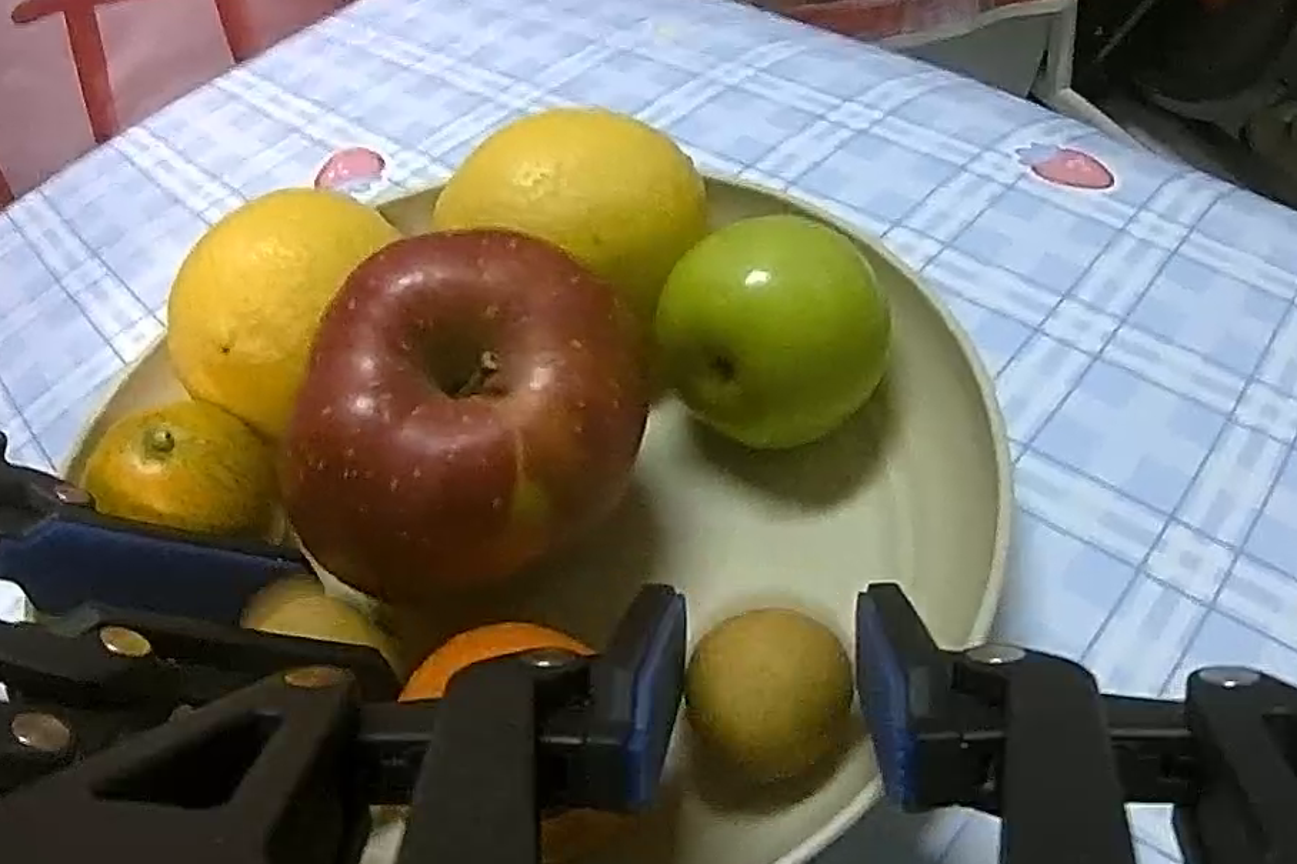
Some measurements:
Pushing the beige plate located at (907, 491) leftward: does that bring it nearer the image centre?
yes

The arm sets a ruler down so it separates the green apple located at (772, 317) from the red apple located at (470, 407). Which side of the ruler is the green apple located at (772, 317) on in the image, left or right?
right

